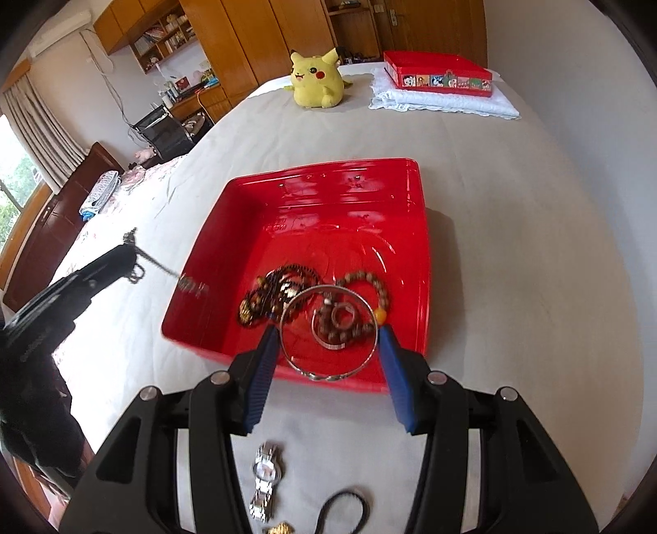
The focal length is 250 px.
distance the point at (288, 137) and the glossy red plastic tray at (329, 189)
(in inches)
approx. 10.2 in

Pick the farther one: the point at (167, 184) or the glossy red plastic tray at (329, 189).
the point at (167, 184)

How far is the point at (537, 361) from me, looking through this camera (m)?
approx. 0.169 m

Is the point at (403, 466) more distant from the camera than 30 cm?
no

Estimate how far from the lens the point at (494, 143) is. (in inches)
approx. 13.4 in

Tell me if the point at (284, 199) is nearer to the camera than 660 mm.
yes

